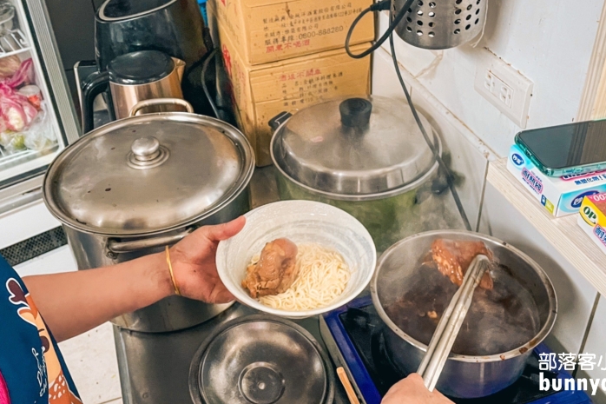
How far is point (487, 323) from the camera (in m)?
0.869
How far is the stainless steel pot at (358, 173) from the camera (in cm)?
113.5
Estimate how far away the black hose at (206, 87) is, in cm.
157.4
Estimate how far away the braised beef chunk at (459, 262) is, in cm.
93.0
